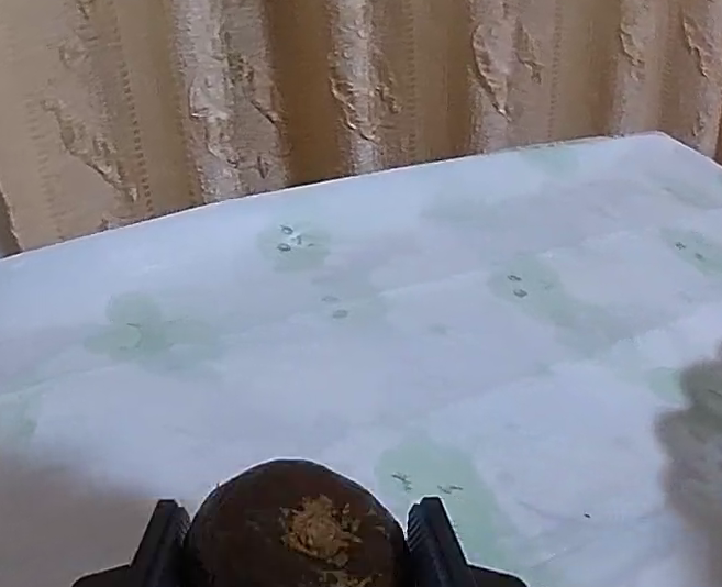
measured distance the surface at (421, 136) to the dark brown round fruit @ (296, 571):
696 mm
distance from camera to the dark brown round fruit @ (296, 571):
95 mm
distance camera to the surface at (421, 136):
751 mm
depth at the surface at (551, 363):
331 mm
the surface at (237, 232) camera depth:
430 mm
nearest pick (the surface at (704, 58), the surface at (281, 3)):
The surface at (281, 3)
